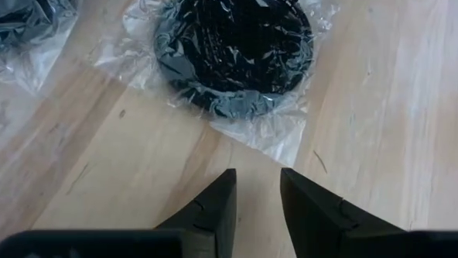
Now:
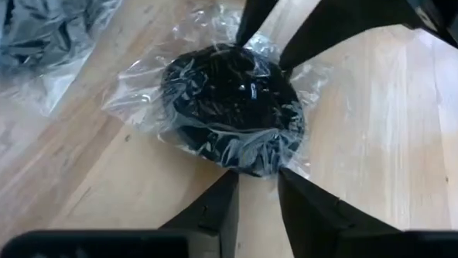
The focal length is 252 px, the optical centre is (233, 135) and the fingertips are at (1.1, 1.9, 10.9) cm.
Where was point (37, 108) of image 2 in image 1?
[25, 87]
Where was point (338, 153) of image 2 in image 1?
[353, 122]
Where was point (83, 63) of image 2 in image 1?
[69, 35]
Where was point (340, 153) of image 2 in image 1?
[355, 122]
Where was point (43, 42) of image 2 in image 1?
[23, 14]
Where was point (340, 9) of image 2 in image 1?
out of view
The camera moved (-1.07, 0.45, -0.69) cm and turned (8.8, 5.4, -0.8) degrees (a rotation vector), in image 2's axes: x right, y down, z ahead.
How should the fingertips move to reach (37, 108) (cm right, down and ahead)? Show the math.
Match in image 1: (25, 87)
Lens distortion: small
Corrected for the turn = (25, 87) rotated by (-8.8, -5.4, 0.8) degrees = (-13, 121)
Parallax in x = -13 - 37 = -50 px
Pixels from centre = -13 - 233 = -246 px
Depth = (focal length * move right - pixels from centre * move ahead) / parallax = (252 * (-1.07) - (-246) * (-0.69)) / (-50) = (-269.64 - 169.74) / (-50) = -439.38 / (-50) = 8.8 cm
Right of the camera = (x - centre x) * depth / focal length = (37 - 233) * 8.8 / 252 = -6.8 cm
Down from the camera = (y - centre y) * depth / focal length = (108 - 135) * 8.8 / 252 = -0.9 cm
Offset = (right, down, depth) - fingertips = (-6.8, -0.9, 8.8) - (1.1, 1.9, 10.9) = (-7.9, -2.8, -2.1) cm
Between the fingers? no
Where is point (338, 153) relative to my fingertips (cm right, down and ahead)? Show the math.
Match in image 1: (353, 122)
Lens distortion: small
Corrected for the turn = (353, 122) rotated by (-8.8, -5.4, 0.8) degrees = (325, 162)
Parallax in x = 325 - 338 = -13 px
Pixels from centre = 325 - 233 = 92 px
Depth = (focal length * move right - pixels from centre * move ahead) / parallax = (252 * (-1.07) - 92 * (-0.69)) / (-13) = (-269.64 - (-63.48)) / (-13) = -206.16 / (-13) = 15.9 cm
Right of the camera = (x - centre x) * depth / focal length = (338 - 233) * 15.9 / 252 = 6.6 cm
Down from the camera = (y - centre y) * depth / focal length = (153 - 135) * 15.9 / 252 = 1.1 cm
Offset = (right, down, depth) - fingertips = (6.6, 1.1, 15.9) - (1.1, 1.9, 10.9) = (5.5, -0.8, 5.0) cm
Between the fingers? no
